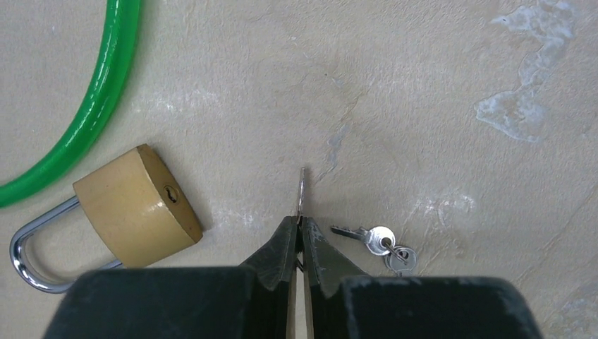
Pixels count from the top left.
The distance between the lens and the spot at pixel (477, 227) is 0.151 meters.
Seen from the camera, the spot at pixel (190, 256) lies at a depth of 0.173 meters.
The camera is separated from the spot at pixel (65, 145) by 0.154 meters.
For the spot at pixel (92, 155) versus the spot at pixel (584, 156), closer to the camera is the spot at pixel (584, 156).
